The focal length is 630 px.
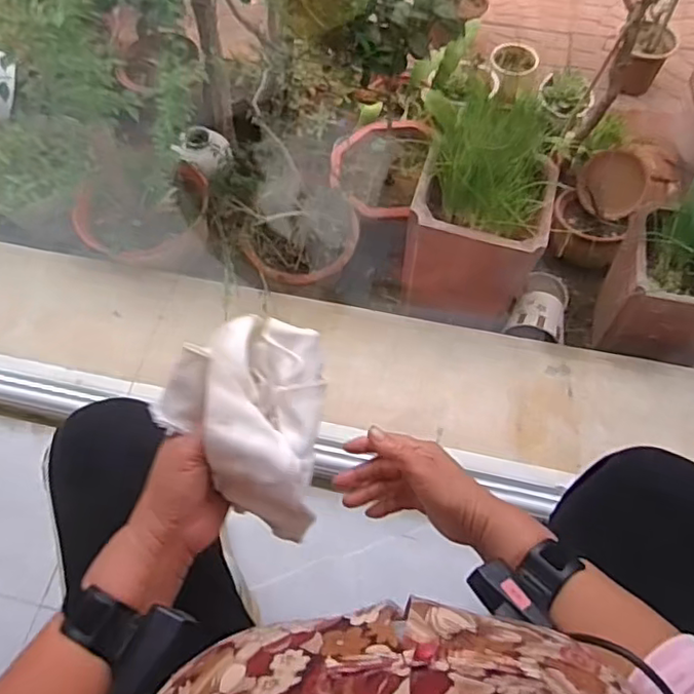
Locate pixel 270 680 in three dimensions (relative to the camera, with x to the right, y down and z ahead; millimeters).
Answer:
(-39, 168, 317)

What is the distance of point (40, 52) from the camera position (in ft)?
3.307

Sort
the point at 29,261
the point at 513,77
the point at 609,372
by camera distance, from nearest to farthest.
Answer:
the point at 609,372 → the point at 29,261 → the point at 513,77

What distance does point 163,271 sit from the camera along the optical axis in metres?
1.324

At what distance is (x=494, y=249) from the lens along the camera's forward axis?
137.3 cm

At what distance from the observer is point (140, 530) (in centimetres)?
47.0

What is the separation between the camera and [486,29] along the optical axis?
76.30 inches

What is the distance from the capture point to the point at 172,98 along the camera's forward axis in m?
1.039

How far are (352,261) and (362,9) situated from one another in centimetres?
54.9

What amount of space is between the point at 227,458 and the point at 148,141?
88.1 centimetres

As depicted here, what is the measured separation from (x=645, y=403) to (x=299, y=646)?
1.040 meters

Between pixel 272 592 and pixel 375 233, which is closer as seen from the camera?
pixel 272 592

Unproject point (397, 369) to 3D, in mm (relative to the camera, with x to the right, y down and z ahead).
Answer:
(99, 43, 1227)

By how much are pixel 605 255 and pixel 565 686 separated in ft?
3.981

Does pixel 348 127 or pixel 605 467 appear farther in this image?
pixel 348 127

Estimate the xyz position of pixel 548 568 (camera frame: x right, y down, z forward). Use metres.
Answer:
(0.159, 0.174, 0.496)

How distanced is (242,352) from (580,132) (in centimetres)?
118.0

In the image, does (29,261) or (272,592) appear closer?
(272,592)

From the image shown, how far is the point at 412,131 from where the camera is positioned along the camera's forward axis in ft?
4.817

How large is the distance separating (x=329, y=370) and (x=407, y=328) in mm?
177

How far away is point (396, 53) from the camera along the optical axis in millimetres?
1100

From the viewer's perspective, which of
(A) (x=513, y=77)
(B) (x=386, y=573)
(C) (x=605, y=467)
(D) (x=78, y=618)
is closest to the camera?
(D) (x=78, y=618)

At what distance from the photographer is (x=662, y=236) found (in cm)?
114.1
